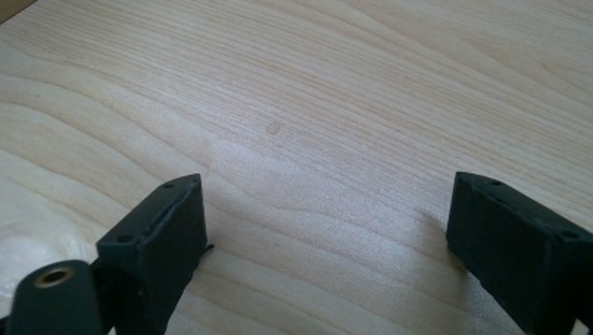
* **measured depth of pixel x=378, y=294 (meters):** 0.094
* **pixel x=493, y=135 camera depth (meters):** 0.121
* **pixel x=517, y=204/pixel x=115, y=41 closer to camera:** pixel x=517, y=204
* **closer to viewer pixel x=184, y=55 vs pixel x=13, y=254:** pixel x=13, y=254
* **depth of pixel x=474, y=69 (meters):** 0.138
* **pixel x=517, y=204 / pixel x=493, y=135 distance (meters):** 0.064
